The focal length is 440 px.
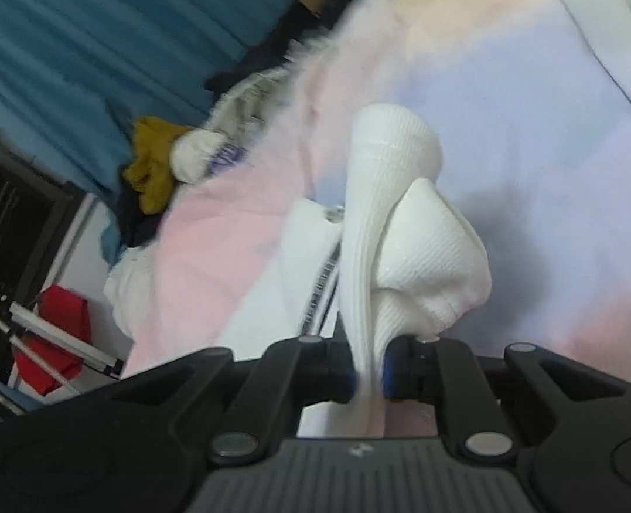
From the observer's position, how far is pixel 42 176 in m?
1.46

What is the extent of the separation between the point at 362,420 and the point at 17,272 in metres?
1.87

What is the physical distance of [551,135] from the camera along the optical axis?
0.21 meters

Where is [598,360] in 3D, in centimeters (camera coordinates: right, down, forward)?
(10.9, 4.3, 14.1)

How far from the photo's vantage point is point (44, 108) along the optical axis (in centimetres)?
119.4

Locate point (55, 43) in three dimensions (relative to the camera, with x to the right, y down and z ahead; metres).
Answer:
(-0.929, -0.701, 1.184)

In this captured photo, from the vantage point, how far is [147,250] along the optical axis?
1158 mm

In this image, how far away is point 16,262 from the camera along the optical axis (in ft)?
4.87

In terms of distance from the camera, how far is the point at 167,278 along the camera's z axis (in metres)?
0.48

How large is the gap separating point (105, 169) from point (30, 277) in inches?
22.61

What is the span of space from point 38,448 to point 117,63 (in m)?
1.55

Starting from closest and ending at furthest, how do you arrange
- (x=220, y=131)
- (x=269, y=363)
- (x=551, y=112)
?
(x=269, y=363) → (x=551, y=112) → (x=220, y=131)

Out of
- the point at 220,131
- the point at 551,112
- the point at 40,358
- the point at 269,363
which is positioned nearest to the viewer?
the point at 269,363

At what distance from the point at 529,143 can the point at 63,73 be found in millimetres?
1501

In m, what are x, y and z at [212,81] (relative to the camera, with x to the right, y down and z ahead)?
(-0.311, -0.501, 1.176)

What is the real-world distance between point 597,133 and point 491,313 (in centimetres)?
10.9

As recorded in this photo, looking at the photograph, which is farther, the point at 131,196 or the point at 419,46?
the point at 131,196

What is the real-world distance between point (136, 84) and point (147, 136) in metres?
0.32

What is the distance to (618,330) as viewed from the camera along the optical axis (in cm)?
13.9

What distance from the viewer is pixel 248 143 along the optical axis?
99.2 centimetres

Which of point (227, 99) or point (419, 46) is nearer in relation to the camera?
point (419, 46)

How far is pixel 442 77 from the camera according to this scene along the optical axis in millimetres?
299
